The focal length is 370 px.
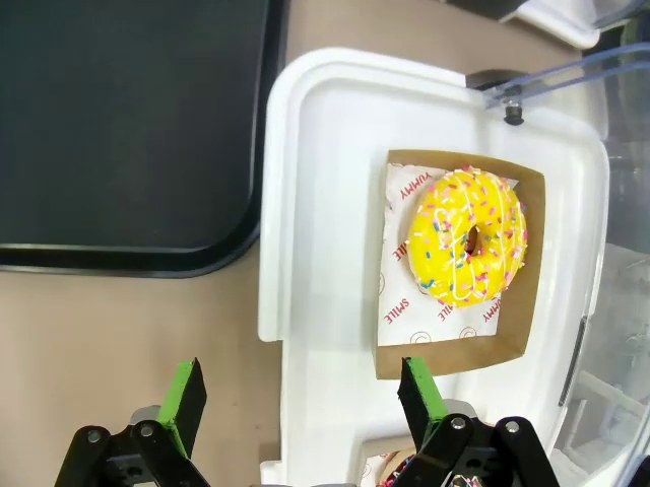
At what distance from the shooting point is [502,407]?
0.960ft

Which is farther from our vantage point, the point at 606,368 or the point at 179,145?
the point at 606,368

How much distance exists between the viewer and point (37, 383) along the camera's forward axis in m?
0.202

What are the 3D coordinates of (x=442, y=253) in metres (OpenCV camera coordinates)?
(0.070, 0.001, 0.213)

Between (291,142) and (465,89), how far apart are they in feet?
0.409

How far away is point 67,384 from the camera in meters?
0.208

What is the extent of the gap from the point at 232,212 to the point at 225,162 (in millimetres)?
31

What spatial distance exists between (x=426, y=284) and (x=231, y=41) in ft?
0.655

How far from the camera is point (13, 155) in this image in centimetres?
18.0

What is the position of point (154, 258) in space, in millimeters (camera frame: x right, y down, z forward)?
(-105, 5, 210)

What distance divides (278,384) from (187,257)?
10.7 cm

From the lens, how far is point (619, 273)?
0.867 ft

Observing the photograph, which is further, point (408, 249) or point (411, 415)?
point (408, 249)

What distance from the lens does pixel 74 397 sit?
0.210 m

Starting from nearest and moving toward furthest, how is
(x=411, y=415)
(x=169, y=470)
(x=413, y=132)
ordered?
(x=169, y=470)
(x=411, y=415)
(x=413, y=132)

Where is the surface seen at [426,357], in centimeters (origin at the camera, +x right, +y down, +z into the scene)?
(7.0, 7.4, 24.2)

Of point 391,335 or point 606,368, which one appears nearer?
point 391,335

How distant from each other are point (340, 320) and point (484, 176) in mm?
133

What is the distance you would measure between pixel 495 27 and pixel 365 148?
6.80 inches

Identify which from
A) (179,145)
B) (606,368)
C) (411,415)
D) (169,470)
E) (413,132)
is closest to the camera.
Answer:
(169,470)

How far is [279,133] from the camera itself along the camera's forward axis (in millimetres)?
198

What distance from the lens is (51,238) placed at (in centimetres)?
19.5

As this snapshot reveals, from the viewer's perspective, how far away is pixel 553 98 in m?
0.250
